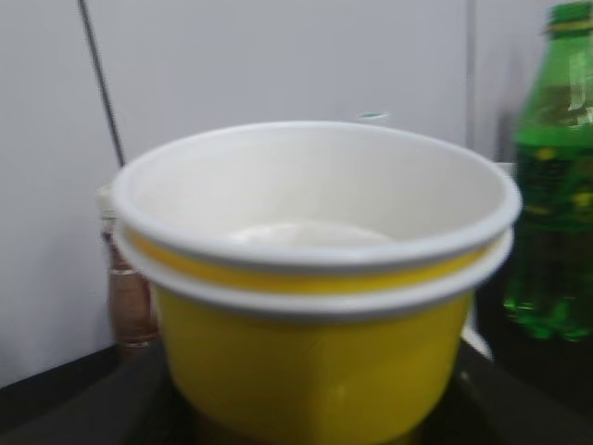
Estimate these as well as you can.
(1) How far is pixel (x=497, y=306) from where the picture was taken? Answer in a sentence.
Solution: Looking through the camera, pixel (x=497, y=306) is about 36.7 centimeters away.
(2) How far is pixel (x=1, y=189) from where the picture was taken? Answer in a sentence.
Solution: Looking through the camera, pixel (x=1, y=189) is about 35.5 centimeters away.
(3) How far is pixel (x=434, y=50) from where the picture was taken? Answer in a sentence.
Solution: Looking through the camera, pixel (x=434, y=50) is about 56.1 centimeters away.
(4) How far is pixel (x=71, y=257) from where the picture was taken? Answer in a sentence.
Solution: Looking through the camera, pixel (x=71, y=257) is about 39.8 centimeters away.
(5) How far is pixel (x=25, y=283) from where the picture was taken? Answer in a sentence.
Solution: Looking through the camera, pixel (x=25, y=283) is about 38.4 centimeters away.
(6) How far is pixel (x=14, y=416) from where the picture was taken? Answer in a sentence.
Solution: Looking through the camera, pixel (x=14, y=416) is about 32.7 centimeters away.
